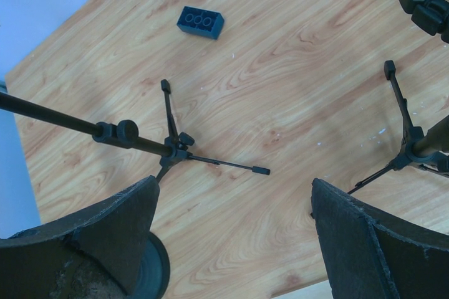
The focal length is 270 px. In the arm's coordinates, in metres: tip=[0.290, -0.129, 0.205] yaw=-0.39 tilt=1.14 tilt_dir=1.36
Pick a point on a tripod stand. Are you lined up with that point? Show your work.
Tripod stand: at (117, 135)
Going straight down, the gripper lands at: (291, 199)
Offset right in the image: about -0.124 m
Offset up in the image: about 0.049 m
Image right, in the arm's axes = (cos(yaw), sin(yaw)) = (cos(-0.39), sin(-0.39)) = (0.925, -0.380)
Image up, in the arm's axes = (-sin(yaw), cos(yaw)) = (0.380, 0.925)
Move = offset right * image right + offset up * image up = -0.124 * (0.925, -0.380) + 0.049 * (0.380, 0.925) = (-0.096, 0.092) m
New position = tip + move = (0.290, -0.129) + (-0.096, 0.092) = (0.194, -0.037) m
Length of the move = sqrt((-0.096)^2 + 0.092^2) = 0.133 m
Lined up (within 0.02 m)? 0.133 >= 0.02, so no
